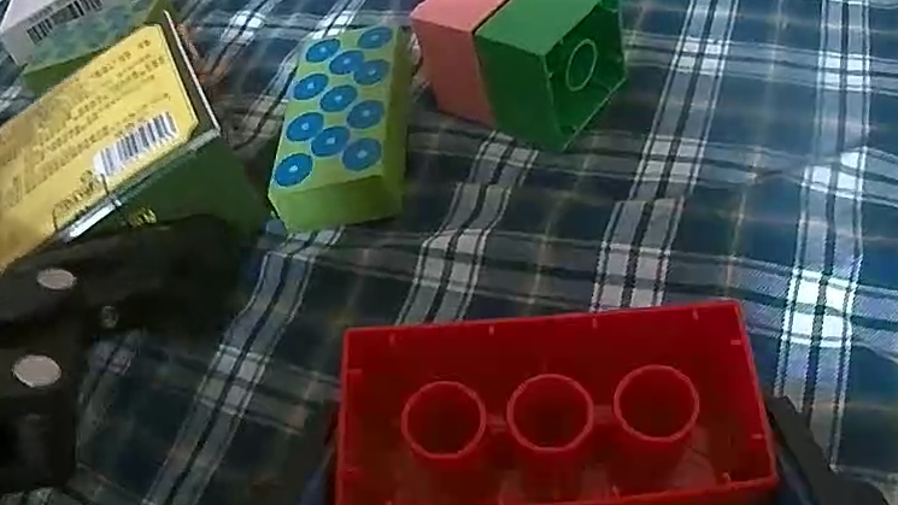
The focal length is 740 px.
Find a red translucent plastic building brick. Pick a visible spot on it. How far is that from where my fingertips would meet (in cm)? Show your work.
Where the fingertips would meet: at (566, 423), depth ~ 12.9 cm
Red translucent plastic building brick: at (591, 423), depth ~ 10.4 cm
Ahead = object depth - fingertip depth = 10.4 - 12.9 = -2.5 cm
Right of the fingertips ~ 0.3 cm
Down from the fingertips ~ -0.7 cm
Total distance = sqrt(ahead**2 + right**2 + down**2) = sqrt((-2.5)**2 + 0.3**2 + (-0.7)**2) = 2.6 cm
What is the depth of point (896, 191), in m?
0.154
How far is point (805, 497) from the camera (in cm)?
8.8
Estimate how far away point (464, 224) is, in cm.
16.3
